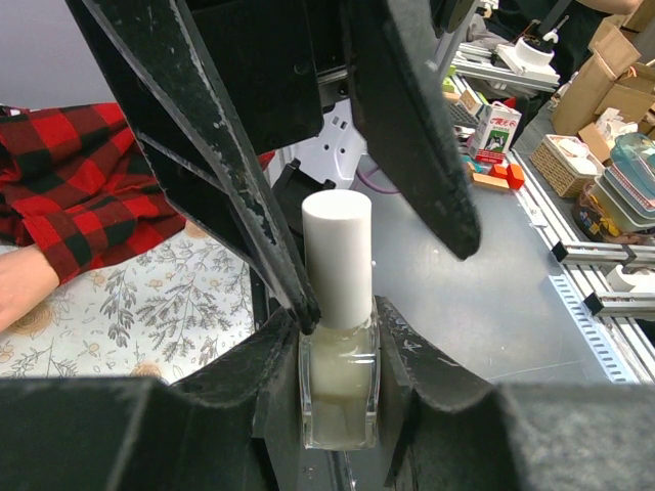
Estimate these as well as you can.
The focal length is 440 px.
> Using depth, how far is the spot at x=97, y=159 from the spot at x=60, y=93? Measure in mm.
Roughly 214 millimetres.
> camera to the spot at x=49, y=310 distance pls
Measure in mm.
Its depth is about 483 millimetres.
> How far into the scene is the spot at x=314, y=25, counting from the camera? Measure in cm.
Close to 13.4 centimetres.
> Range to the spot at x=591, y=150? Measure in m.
Roughly 2.727 metres.
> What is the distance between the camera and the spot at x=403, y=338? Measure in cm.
Around 10.4 centimetres.
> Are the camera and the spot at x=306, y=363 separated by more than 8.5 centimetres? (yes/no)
yes
